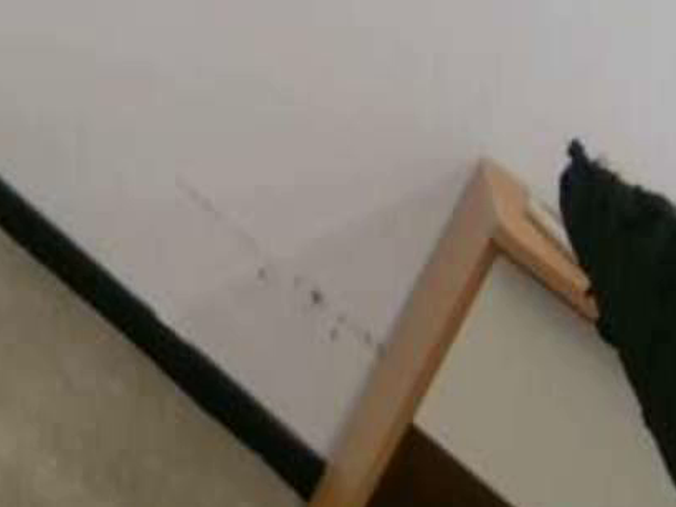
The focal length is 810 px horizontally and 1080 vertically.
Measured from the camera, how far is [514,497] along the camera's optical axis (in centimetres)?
78.5

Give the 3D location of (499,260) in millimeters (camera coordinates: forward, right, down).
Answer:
(740, 135, 3)

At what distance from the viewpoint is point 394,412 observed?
0.807m

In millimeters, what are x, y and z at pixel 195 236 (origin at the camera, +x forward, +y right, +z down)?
(1132, -205, -18)

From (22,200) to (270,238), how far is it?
1.268 ft

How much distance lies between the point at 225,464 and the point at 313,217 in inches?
11.08

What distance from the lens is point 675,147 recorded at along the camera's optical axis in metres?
1.021

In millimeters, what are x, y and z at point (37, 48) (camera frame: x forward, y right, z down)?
(1109, -440, -226)

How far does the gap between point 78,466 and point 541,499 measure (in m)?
0.498

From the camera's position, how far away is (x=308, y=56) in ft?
3.471

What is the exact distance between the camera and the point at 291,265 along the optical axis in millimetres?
1121

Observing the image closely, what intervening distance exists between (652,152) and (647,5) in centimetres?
12.9

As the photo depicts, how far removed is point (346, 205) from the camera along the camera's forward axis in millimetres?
1091

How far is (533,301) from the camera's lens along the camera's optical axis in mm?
741

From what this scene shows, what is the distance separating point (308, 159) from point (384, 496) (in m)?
0.348

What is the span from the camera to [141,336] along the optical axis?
1.162 m

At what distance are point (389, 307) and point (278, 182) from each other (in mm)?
194

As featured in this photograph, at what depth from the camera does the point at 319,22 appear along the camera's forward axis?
104.7 centimetres
